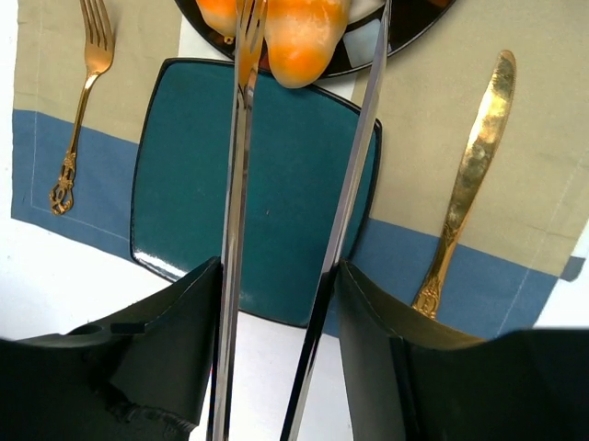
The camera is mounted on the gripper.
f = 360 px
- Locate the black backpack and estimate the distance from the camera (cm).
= not found
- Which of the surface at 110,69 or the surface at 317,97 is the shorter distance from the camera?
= surface at 317,97
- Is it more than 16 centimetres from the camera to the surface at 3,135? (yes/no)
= yes
